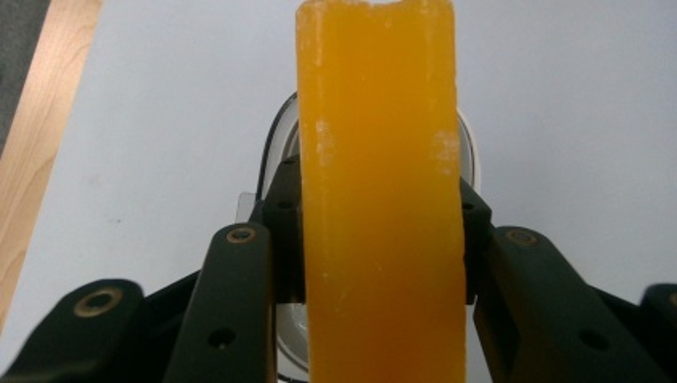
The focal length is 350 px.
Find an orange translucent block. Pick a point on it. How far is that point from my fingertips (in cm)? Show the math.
Where the fingertips would meet: at (353, 176), depth ≈ 10.8 cm
Orange translucent block: at (374, 48), depth ≈ 7.5 cm
Forward = object depth - fingertip depth = 7.5 - 10.8 = -3.3 cm
Right of the fingertips ≈ 0.3 cm
Down from the fingertips ≈ -2.6 cm
Straight-line distance = sqrt(forward^2 + right^2 + down^2) = sqrt((-3.3)^2 + 0.3^2 + (-2.6)^2) = 4.2 cm
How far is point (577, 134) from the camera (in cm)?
17.8
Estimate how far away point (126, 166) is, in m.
0.211
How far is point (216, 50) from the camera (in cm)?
21.1
